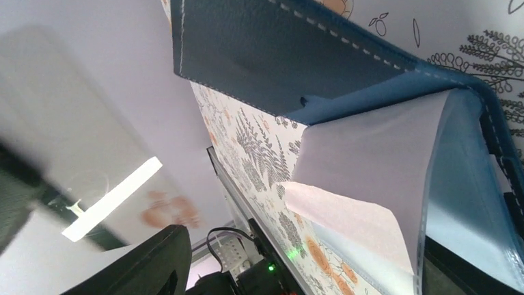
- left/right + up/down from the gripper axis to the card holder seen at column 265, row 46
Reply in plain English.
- 0.8 cm to the left and 5.7 cm up in the end effector's frame.
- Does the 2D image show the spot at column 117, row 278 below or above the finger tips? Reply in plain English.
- In the 2D image, the spot at column 117, row 278 is below the finger tips.
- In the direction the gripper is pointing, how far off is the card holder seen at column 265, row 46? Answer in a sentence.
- The card holder seen at column 265, row 46 is 1.7 cm ahead.
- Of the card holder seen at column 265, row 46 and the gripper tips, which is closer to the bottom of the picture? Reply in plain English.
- The gripper tips are closer to the bottom edge than the card holder seen at column 265, row 46.
